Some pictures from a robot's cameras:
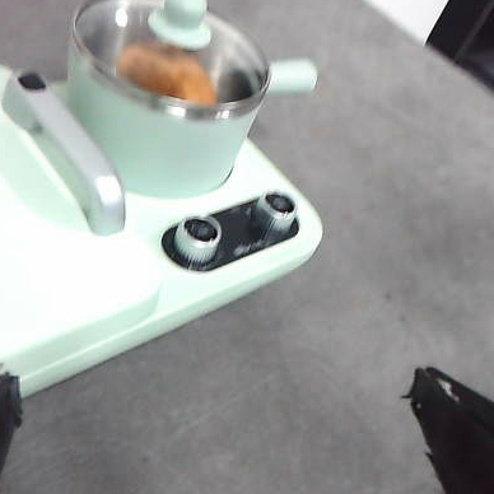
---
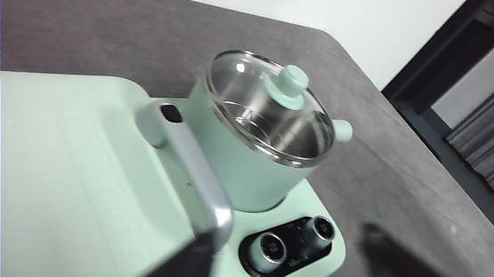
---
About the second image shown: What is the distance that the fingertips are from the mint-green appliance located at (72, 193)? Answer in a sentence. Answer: The mint-green appliance located at (72, 193) lies roughly 22.7 cm from the fingertips.
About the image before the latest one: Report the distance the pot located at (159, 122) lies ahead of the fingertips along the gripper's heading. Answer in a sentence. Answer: Counting only the direction the gripper points, the pot located at (159, 122) is ahead of the jaw tips by 31.3 cm.
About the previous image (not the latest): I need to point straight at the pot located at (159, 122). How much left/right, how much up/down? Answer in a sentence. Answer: Along its own axes, the gripper should go toward the pot located at (159, 122) by 4.3 cm to the left and 1.2 cm up.
